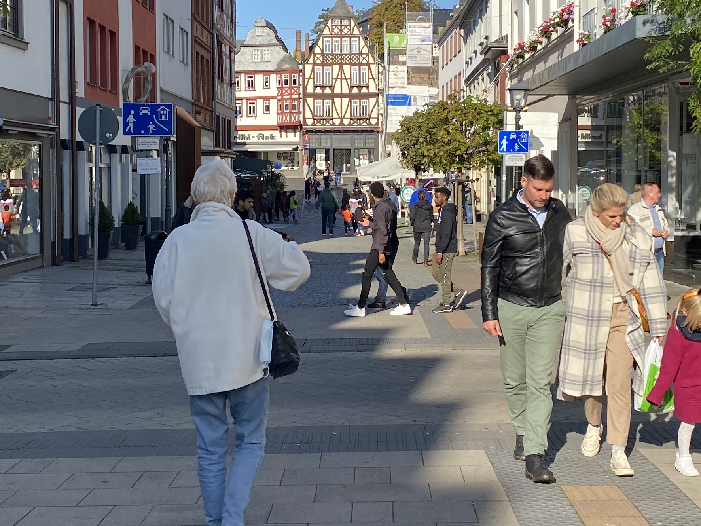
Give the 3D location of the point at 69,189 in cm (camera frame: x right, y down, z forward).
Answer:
(-658, -172, 2931)

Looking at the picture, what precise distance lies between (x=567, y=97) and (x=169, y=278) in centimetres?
2900

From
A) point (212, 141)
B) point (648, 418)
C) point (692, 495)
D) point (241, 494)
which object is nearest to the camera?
point (241, 494)

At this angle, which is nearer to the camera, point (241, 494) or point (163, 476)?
point (241, 494)

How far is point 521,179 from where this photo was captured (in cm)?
697

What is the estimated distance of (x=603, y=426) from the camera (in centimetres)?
894

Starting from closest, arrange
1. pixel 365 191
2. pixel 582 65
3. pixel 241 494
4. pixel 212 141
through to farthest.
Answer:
pixel 241 494, pixel 582 65, pixel 365 191, pixel 212 141

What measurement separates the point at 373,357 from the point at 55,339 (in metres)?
4.20

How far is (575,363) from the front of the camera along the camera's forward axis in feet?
24.1

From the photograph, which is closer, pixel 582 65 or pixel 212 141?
pixel 582 65

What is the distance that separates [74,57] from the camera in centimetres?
2974

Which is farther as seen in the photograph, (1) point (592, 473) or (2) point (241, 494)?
(1) point (592, 473)

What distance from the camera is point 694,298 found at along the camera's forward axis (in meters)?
7.10

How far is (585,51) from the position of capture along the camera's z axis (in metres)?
22.1

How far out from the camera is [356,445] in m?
8.37

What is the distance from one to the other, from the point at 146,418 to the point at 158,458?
1.69 m

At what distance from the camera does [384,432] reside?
8.80 m

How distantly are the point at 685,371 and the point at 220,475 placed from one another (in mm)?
2948

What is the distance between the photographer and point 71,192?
1157 inches

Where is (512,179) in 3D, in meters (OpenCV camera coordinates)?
(4.63, -2.41, 35.72)

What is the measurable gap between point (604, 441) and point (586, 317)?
5.15 feet

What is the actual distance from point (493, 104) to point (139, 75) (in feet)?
35.1

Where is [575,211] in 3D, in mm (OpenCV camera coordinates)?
(5440, -1247, 30106)
